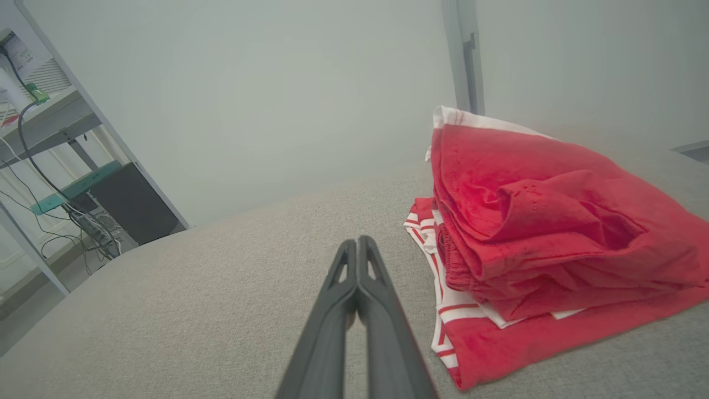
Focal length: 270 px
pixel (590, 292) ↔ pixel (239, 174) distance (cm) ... 87.9
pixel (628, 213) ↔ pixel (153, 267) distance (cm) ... 59.9
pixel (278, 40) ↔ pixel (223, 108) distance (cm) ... 23.9
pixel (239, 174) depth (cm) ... 86.1
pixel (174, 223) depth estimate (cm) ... 187.3
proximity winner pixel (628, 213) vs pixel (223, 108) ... pixel (628, 213)
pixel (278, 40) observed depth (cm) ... 64.8
